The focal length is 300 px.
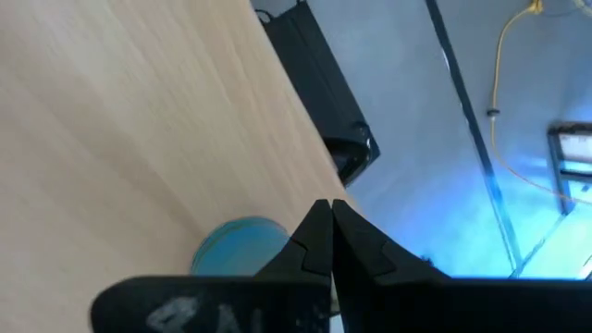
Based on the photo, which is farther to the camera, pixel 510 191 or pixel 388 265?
pixel 510 191

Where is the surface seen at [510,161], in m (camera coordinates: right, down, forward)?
(1.423, -0.023, 1.959)

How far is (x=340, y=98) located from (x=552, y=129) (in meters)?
2.182

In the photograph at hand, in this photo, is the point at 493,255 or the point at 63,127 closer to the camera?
the point at 63,127

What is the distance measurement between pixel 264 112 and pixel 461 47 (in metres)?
1.805

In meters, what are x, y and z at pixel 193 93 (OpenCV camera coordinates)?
(-0.052, -0.036, 0.153)

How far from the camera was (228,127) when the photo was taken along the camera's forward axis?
0.534 ft

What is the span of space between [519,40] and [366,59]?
115.7 cm

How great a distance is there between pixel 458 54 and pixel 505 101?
525 millimetres

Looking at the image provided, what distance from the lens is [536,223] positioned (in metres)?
2.215

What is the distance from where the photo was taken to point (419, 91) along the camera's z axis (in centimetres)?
152.8

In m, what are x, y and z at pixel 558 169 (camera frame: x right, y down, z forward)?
(1.971, 0.037, 2.215)

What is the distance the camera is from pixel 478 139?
178.3 cm

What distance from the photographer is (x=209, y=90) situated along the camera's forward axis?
0.511ft

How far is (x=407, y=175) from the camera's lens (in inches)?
62.23

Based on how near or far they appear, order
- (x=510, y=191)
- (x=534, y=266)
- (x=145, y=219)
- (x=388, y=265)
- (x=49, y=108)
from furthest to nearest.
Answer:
(x=534, y=266) → (x=510, y=191) → (x=145, y=219) → (x=49, y=108) → (x=388, y=265)

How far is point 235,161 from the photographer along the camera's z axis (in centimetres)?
16.7

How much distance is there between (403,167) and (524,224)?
4.326ft

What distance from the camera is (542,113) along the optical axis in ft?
6.640

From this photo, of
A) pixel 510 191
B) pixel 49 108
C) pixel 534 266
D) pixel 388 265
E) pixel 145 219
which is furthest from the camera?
pixel 534 266

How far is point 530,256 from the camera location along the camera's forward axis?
224.7 cm

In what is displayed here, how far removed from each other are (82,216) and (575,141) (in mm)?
2798

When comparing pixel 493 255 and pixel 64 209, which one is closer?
pixel 64 209
